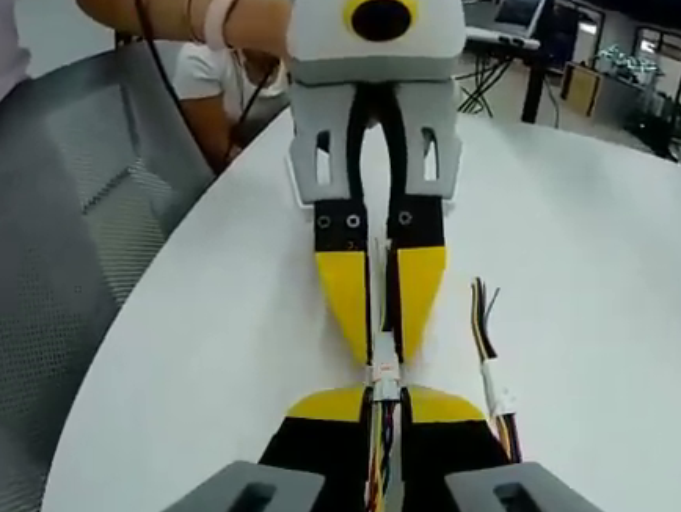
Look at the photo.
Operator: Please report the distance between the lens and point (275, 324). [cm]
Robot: 18.9 cm.
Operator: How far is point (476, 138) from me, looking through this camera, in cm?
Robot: 41.1 cm.
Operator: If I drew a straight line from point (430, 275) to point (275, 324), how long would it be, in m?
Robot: 0.100 m.
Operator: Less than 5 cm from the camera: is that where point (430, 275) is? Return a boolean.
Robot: False
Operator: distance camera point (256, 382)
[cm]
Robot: 16.1 cm.
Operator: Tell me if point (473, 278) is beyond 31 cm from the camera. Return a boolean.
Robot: False
